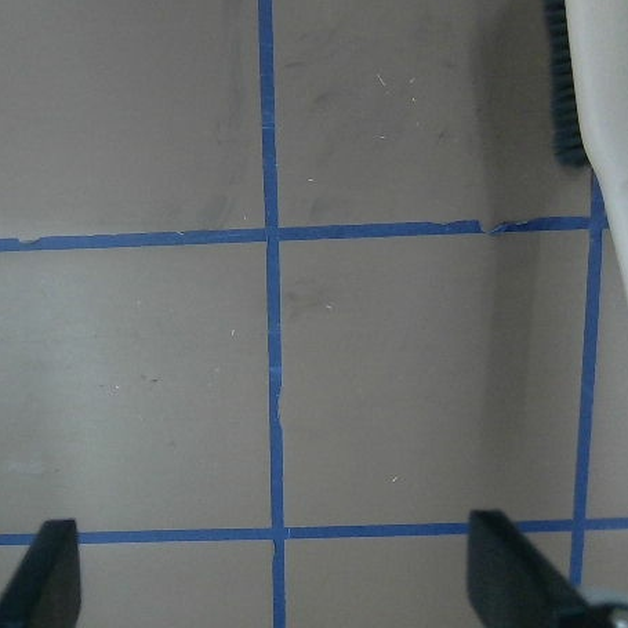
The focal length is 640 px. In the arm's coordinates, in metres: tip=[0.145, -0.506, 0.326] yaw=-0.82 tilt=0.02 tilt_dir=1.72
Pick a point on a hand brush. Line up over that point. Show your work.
Hand brush: at (612, 118)
Where the gripper would land: (248, 335)
Gap right in the image: about 0.231 m
Gap up in the image: about 0.144 m
Image right, in the arm's axes = (cos(yaw), sin(yaw)) = (cos(-0.82), sin(-0.82)) = (0.682, -0.731)
Image up, in the arm's axes = (-sin(yaw), cos(yaw)) = (0.731, 0.682)
Move = gap right * image right + gap up * image up = 0.231 * (0.682, -0.731) + 0.144 * (0.731, 0.682) = (0.263, -0.071) m
Goal = tip + move = (0.145, -0.506) + (0.263, -0.071) = (0.408, -0.577) m
Distance to move = sqrt(0.263^2 + (-0.071)^2) = 0.272 m
Lined up to begin with (within 0.02 m)? 0.272 >= 0.02, so no
